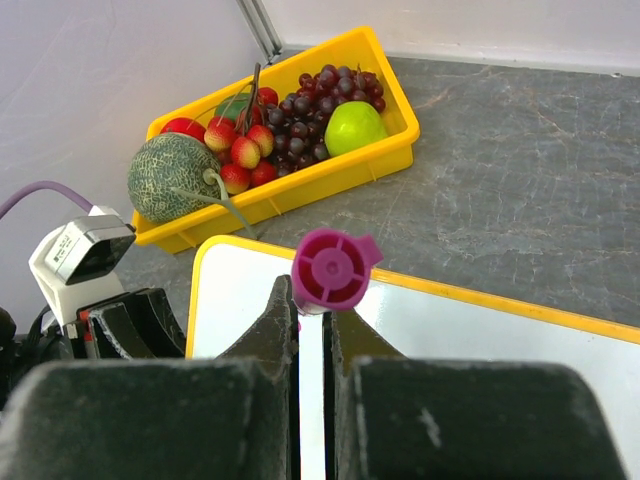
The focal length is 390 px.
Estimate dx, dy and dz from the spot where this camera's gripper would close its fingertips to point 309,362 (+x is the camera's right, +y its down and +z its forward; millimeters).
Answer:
(-3, 53, 78)

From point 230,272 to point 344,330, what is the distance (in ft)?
0.535

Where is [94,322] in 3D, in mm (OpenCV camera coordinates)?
(-141, 51, 244)

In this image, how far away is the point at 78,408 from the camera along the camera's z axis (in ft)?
0.104

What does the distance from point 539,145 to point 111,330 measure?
442 mm

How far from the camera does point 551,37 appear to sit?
0.471 m

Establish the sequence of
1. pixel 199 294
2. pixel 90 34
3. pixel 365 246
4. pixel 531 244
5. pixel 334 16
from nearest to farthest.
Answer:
pixel 365 246, pixel 199 294, pixel 531 244, pixel 90 34, pixel 334 16

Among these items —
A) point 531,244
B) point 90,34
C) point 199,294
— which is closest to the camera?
point 199,294

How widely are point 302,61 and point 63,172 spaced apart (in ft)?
1.278

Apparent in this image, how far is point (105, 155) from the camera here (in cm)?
61.3

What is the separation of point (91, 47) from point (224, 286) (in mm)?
495

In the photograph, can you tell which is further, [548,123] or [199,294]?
[548,123]

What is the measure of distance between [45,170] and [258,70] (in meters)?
0.344

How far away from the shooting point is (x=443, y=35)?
552 millimetres

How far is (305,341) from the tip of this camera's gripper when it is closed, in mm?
89

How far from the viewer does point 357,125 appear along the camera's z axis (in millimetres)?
449

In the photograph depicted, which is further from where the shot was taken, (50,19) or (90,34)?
(90,34)

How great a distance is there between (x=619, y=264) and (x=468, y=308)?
0.793 feet

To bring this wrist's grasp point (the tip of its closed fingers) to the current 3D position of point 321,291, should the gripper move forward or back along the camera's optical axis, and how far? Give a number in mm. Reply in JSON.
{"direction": "back", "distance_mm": 67}

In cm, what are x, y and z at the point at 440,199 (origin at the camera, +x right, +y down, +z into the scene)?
(13.5, -4.5, 43.2)

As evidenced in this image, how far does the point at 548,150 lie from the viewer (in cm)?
41.6

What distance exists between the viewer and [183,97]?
68.2 centimetres

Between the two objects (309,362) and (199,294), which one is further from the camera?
(199,294)

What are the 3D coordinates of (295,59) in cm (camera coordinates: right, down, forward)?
(-3.3, -26.4, 56.7)

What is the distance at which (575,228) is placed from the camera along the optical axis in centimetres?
36.3

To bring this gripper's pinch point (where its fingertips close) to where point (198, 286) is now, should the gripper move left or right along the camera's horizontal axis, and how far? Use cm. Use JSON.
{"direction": "left", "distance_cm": 7.9}

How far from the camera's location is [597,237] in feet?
1.152
